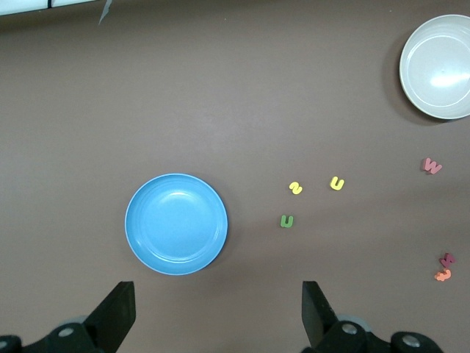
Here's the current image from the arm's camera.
Could you estimate how far the blue plate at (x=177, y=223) is from the fingertips of the gripper (centimeters)? Roughly is fine. Leave out the unit.
Answer: 42
